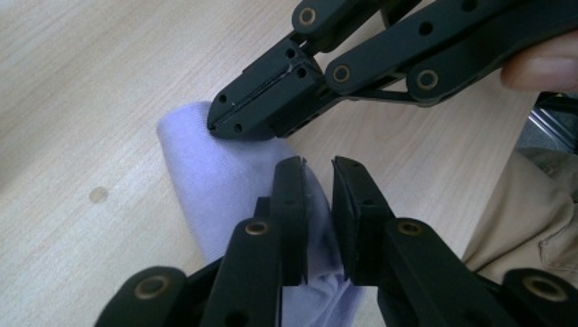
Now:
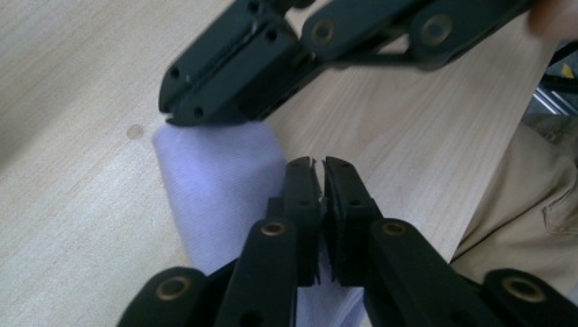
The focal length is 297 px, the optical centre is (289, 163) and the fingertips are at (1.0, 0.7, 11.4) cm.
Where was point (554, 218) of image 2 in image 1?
[550, 253]
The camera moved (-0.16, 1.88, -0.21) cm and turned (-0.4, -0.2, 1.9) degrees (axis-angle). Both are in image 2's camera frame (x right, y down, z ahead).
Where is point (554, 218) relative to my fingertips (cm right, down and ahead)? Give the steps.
In image 1: (550, 253)
Lens distortion: small
Corrected for the turn = (550, 253) rotated by (0.4, 0.2, -1.9) degrees = (554, 242)
Parallax in y = 242 - 218 = 24 px
Pixels from centre = 242 - 163 = 79 px
Depth = (focal length × move down - pixels from centre × move ahead) / parallax = (297 × 1.88 - 79 × (-0.21)) / 24 = (558.36 - (-16.59)) / 24 = 574.95 / 24 = 24.0 cm
Right of the camera ≈ 21.6 cm
Down from the camera ≈ 4.5 cm
Offset = (right, down, depth) - fingertips = (21.6, 4.5, 24.0) - (1.0, 0.7, 11.4) = (20.6, 3.8, 12.6) cm
Would the fingertips close on that exact spot? no
